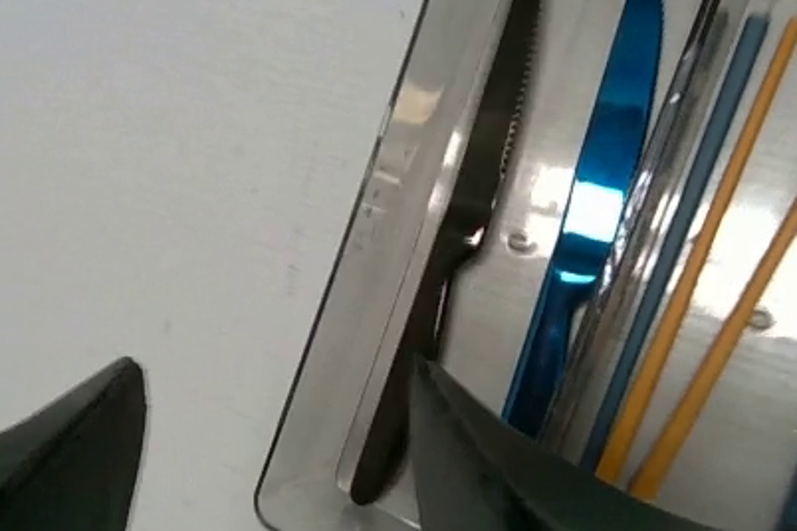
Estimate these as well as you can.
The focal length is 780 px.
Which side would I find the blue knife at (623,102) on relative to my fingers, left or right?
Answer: From the hand's current position, the blue knife at (623,102) is to the right.
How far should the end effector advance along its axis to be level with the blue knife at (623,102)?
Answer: Along where the gripper points, the separation between its tips and the blue knife at (623,102) is 13.5 cm.
